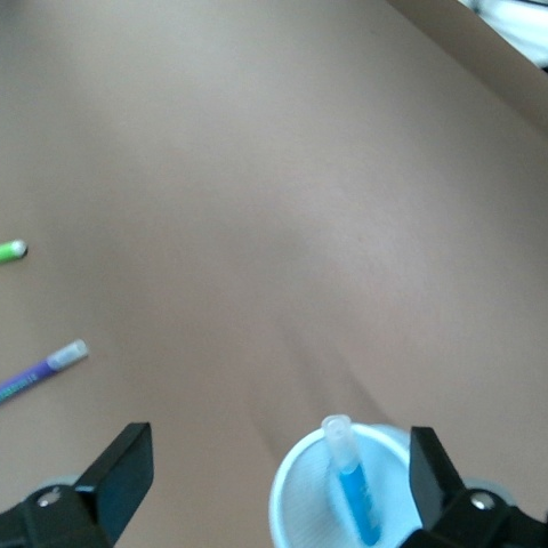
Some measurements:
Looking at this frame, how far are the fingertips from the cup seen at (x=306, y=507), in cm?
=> 14.1 cm.
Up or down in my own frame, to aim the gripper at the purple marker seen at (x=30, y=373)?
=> Down.
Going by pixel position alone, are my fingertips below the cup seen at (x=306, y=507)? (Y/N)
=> N.
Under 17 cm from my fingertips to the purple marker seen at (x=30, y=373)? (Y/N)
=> N.
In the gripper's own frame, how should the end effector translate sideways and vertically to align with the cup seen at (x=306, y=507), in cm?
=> Right: 0.7 cm, down: 9.8 cm.
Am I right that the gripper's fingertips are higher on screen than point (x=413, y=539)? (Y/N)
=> Y.
